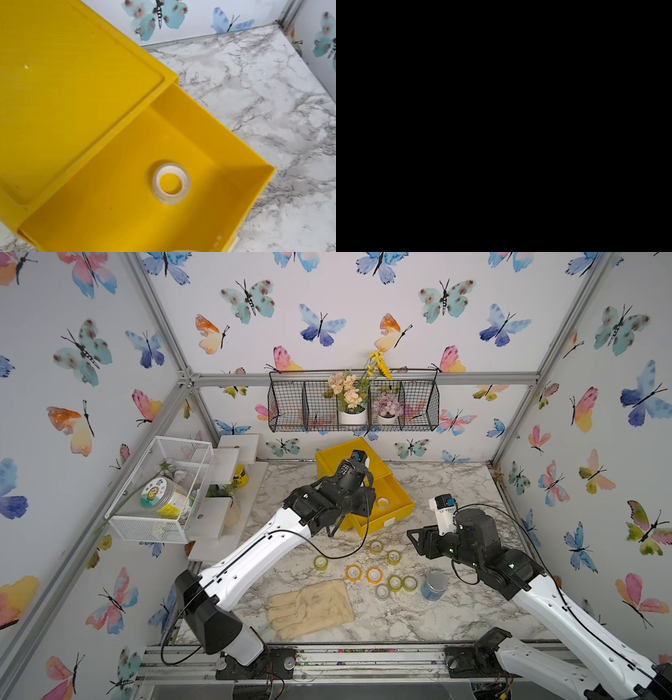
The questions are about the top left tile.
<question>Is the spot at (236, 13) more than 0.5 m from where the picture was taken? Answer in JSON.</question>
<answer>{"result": true}</answer>
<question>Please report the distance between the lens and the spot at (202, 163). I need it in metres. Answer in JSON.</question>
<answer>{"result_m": 0.30}</answer>
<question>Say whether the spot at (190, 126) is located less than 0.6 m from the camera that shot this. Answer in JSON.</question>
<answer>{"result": true}</answer>
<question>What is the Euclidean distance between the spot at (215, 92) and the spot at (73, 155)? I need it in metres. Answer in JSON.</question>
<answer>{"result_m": 0.41}</answer>
